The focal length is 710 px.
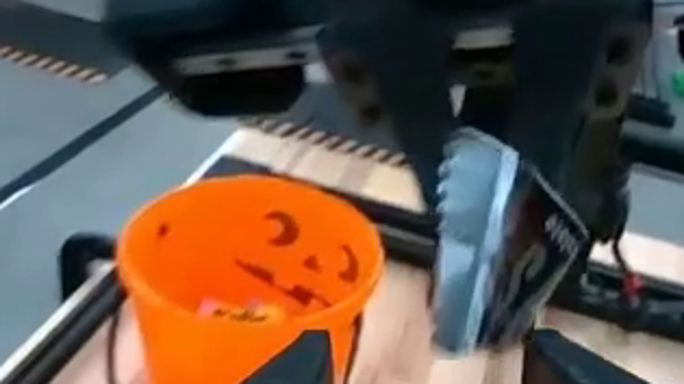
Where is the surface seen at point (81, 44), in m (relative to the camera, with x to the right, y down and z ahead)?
(-1.153, -0.651, 3.204)

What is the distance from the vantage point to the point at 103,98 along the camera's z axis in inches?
110.33

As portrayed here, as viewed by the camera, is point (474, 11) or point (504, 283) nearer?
point (504, 283)

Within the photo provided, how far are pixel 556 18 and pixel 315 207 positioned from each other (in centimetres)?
41.8

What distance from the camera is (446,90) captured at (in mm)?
166

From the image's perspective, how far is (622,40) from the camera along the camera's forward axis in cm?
16.1

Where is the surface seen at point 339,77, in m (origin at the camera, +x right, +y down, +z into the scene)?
(0.000, -0.028, 0.175)

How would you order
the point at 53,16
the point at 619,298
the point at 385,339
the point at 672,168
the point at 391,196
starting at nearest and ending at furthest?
the point at 385,339 → the point at 619,298 → the point at 391,196 → the point at 672,168 → the point at 53,16

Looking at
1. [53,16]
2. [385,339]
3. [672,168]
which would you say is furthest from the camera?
[53,16]

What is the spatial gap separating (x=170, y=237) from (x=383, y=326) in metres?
0.211

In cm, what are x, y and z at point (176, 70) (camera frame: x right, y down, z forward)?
(-4.4, -3.2, 19.3)

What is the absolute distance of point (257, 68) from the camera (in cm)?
21.1

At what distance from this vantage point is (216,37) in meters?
0.185

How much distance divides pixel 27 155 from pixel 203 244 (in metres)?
2.071

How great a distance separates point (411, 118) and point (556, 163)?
1.41 inches

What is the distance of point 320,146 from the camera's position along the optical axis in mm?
896

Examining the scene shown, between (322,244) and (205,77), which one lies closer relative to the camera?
(205,77)

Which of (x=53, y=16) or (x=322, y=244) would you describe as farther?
(x=53, y=16)

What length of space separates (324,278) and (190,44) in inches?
16.03

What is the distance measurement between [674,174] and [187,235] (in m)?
0.683

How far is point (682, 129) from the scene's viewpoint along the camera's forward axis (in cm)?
94.4

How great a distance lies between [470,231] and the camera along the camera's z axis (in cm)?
14.7

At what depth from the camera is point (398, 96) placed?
6.60 inches
